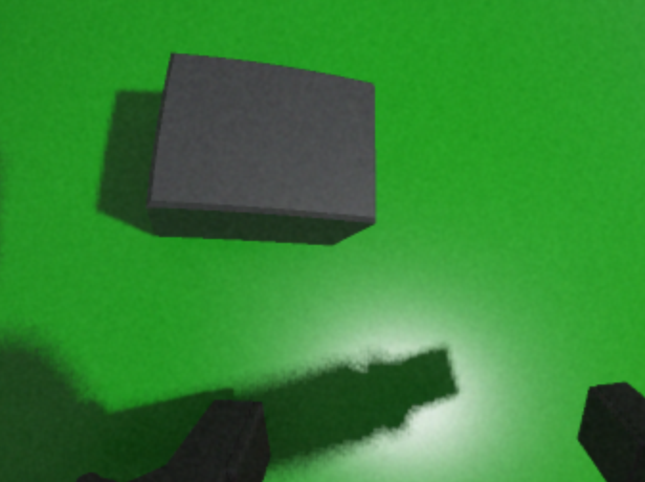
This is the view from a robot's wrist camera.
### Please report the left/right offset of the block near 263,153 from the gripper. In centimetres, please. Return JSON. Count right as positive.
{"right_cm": -3.2}

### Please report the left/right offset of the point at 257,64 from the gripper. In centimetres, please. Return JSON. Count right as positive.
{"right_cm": -3.5}

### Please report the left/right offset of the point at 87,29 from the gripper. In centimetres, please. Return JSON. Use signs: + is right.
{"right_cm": -8.7}

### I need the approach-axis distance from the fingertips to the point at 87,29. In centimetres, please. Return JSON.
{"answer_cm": 2.1}

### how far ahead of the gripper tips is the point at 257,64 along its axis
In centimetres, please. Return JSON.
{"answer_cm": 0.6}

